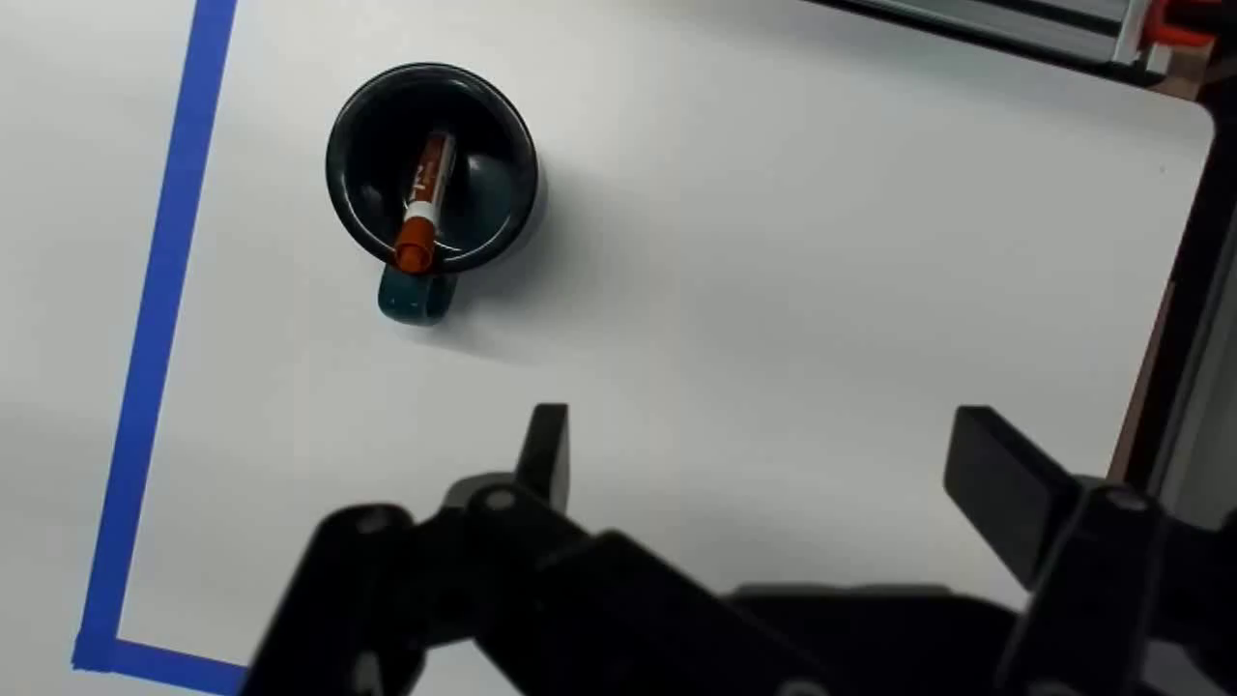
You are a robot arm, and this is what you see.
Along the image's vertical axis, the cup is displaced from the blue strip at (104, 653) in this direction: up.
Horizontal move in the image needed to bring the cup to the blue strip: left.
